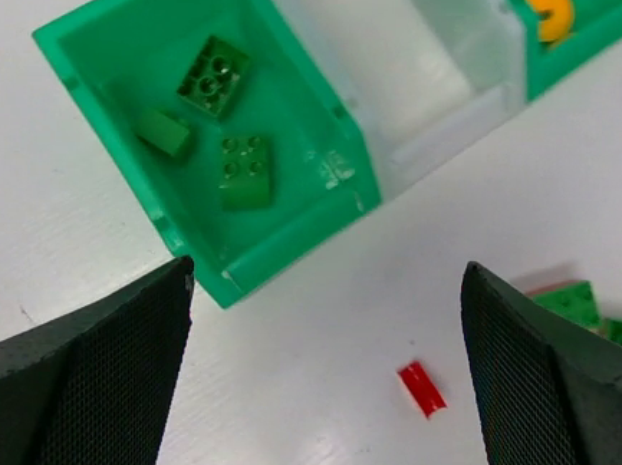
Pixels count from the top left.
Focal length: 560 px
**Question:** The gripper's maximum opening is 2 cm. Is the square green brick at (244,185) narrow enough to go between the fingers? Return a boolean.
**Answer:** False

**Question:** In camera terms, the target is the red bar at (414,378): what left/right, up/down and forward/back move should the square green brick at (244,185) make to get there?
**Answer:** 10.9 cm right; 12.6 cm down; 1.3 cm forward

